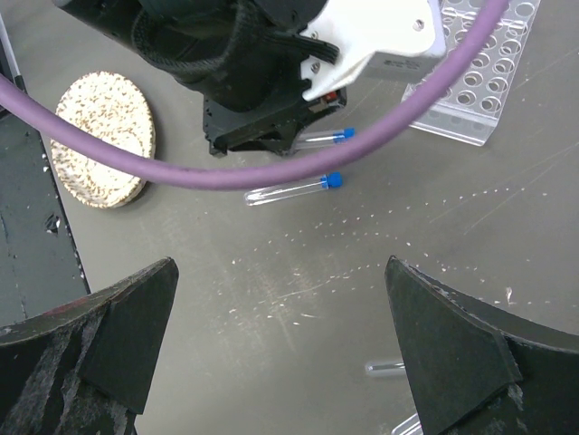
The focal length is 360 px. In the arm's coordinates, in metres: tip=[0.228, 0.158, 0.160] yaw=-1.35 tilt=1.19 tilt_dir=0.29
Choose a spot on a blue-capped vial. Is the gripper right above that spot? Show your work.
Blue-capped vial: pixel (258, 197)
Where the gripper would land: (311, 301)
Error right in the picture ~ -0.047 m
Error up in the picture ~ 0.093 m
Picture right, in the arm's axes = (cos(yaw), sin(yaw)) = (cos(-1.35), sin(-1.35)) = (0.219, -0.976)
Picture up, in the arm's axes = (-sin(yaw), cos(yaw)) = (0.976, 0.219)
Move = error right * picture right + error up * picture up = -0.047 * (0.219, -0.976) + 0.093 * (0.976, 0.219) = (0.080, 0.066) m
Goal = tip + move = (0.228, 0.158) + (0.080, 0.066) = (0.308, 0.224) m
Length of the move = sqrt(0.080**2 + 0.066**2) = 0.104 m
Lined up (within 0.02 m)? 0.104 >= 0.02, so no
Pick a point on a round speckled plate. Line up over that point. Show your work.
Round speckled plate: pixel (103, 103)
Where the gripper would land: (311, 301)
Error right in the picture ~ -0.221 m
Error up in the picture ~ 0.210 m
Picture right, in the arm's axes = (cos(yaw), sin(yaw)) = (cos(-1.35), sin(-1.35)) = (0.219, -0.976)
Picture up, in the arm's axes = (-sin(yaw), cos(yaw)) = (0.976, 0.219)
Move = error right * picture right + error up * picture up = -0.221 * (0.219, -0.976) + 0.210 * (0.976, 0.219) = (0.157, 0.262) m
Goal = tip + move = (0.228, 0.158) + (0.157, 0.262) = (0.385, 0.420) m
Length of the move = sqrt(0.157**2 + 0.262**2) = 0.305 m
Lined up already (within 0.02 m)? 0.305 >= 0.02, so no
